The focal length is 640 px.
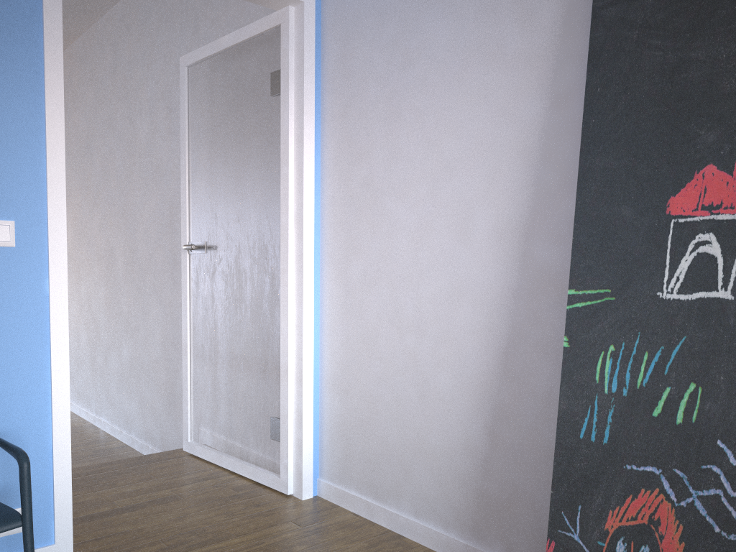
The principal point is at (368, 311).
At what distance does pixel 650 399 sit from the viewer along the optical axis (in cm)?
148

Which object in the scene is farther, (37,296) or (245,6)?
(245,6)

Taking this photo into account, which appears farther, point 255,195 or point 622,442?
point 255,195

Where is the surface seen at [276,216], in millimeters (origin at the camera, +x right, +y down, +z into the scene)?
(-398, -409, 2762)

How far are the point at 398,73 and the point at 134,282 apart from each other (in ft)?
9.09

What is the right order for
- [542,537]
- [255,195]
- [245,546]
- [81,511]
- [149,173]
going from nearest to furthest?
[542,537]
[245,546]
[81,511]
[255,195]
[149,173]

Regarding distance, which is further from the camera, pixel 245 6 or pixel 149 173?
pixel 149 173

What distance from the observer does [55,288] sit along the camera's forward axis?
2041 millimetres

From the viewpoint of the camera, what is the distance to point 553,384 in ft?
6.12

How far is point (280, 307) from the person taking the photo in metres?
2.75

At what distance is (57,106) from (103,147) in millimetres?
2967

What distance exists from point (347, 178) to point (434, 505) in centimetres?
130

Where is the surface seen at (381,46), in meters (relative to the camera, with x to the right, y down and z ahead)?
(0.05, -0.99, 2.38)

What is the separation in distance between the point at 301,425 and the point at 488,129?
4.70ft

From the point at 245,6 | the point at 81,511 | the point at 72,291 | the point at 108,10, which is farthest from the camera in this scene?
the point at 72,291

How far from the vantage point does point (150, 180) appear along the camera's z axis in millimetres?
4100

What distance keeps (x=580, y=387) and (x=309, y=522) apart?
1.32 metres

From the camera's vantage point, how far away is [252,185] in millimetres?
2881

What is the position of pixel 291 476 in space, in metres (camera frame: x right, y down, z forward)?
(-0.33, 0.72, 2.77)

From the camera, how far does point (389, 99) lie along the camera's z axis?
235cm

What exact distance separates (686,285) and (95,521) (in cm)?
223

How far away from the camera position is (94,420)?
5.12 meters

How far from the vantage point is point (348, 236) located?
2.57m
